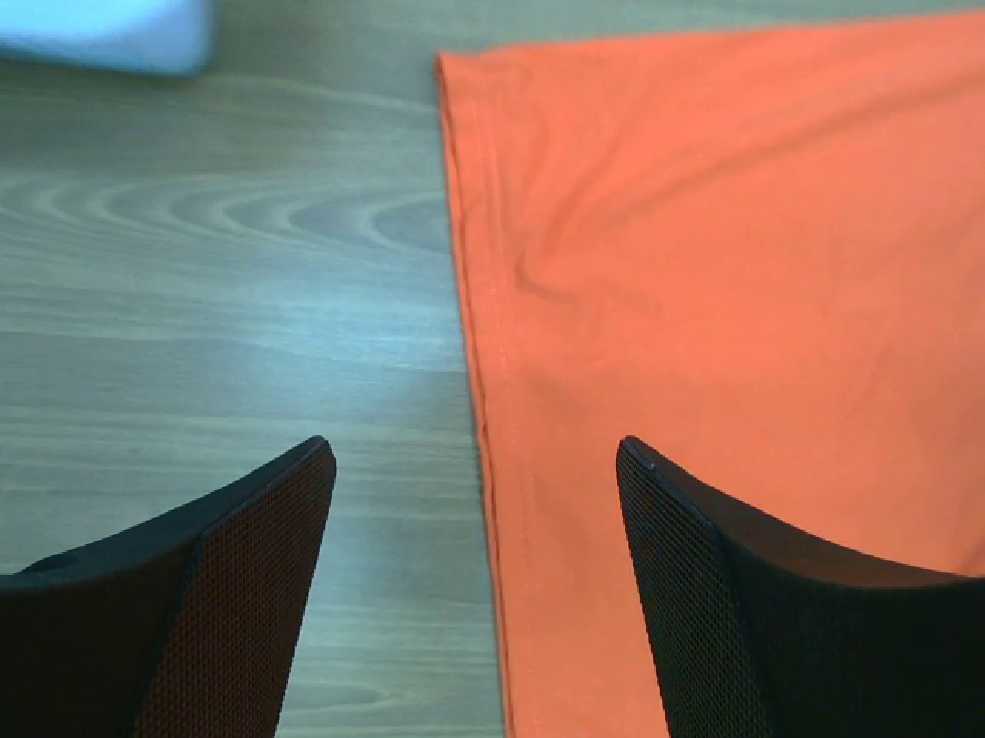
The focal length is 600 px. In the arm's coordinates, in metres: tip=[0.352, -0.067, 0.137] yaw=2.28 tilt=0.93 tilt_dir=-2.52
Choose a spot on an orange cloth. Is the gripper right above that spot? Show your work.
Orange cloth: pixel (719, 234)
Where the gripper would land: (455, 424)
Offset right in the image ≈ 0.125 m
Offset up in the image ≈ 0.088 m
Image right, in the arm's axes = (cos(yaw), sin(yaw)) = (cos(2.28), sin(2.28)) = (-0.651, 0.759)
Image up, in the arm's axes = (-sin(yaw), cos(yaw)) = (-0.759, -0.651)
Move = offset right * image right + offset up * image up = 0.125 * (-0.651, 0.759) + 0.088 * (-0.759, -0.651) = (-0.148, 0.038) m
Goal = tip + move = (0.352, -0.067) + (-0.148, 0.038) = (0.204, -0.029) m
Length of the move = sqrt((-0.148)^2 + 0.038^2) = 0.153 m
Lined up (within 0.02 m)? 0.153 >= 0.02, so no
